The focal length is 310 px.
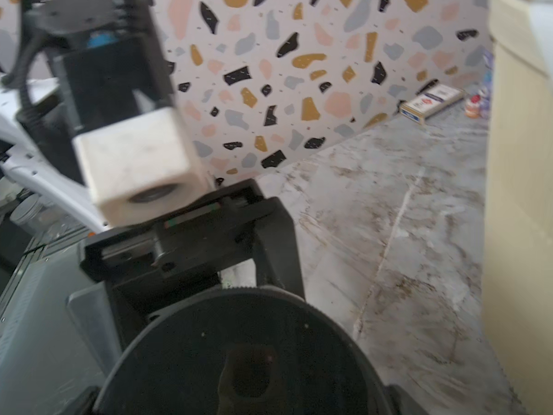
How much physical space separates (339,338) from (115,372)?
6.1 centimetres

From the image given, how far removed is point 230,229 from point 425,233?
1.199 feet

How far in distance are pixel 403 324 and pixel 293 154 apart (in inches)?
17.84

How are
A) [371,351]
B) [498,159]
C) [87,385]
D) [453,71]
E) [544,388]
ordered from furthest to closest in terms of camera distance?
[453,71]
[87,385]
[371,351]
[544,388]
[498,159]

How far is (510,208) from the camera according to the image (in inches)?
8.18

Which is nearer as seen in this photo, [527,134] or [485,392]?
[527,134]

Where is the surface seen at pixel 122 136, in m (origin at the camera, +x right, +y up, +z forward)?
(-0.043, 0.018, 0.082)

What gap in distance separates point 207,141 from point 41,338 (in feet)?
1.617

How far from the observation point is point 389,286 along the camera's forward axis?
0.402m

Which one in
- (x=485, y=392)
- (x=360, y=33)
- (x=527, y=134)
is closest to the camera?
(x=527, y=134)

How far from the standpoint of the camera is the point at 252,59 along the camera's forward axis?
608 mm

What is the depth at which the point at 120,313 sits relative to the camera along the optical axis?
5.22 inches

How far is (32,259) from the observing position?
2.474 ft

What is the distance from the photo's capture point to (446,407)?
301 millimetres

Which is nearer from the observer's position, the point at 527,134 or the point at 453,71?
the point at 527,134

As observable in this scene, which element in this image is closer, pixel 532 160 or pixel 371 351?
pixel 532 160

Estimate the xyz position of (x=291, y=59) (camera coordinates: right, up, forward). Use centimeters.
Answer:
(2.4, 26.6, 62.3)

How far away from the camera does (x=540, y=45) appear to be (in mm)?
130

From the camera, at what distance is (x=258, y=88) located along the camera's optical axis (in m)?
0.638

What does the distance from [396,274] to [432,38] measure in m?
0.478

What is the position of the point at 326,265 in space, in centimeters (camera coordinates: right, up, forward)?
(7.0, -8.0, 45.3)

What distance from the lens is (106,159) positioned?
0.264 feet
